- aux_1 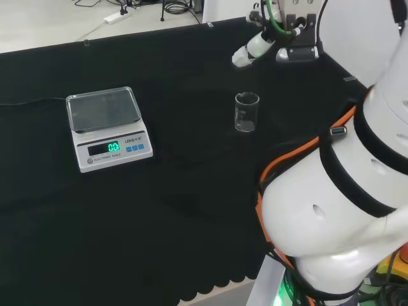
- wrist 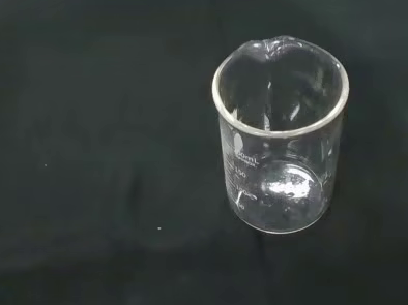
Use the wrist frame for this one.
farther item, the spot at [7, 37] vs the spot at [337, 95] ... spot at [7, 37]
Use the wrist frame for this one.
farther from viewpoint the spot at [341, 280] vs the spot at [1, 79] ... spot at [1, 79]
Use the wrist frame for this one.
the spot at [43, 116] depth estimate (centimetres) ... 43.6
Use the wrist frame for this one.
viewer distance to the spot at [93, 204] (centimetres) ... 39.4
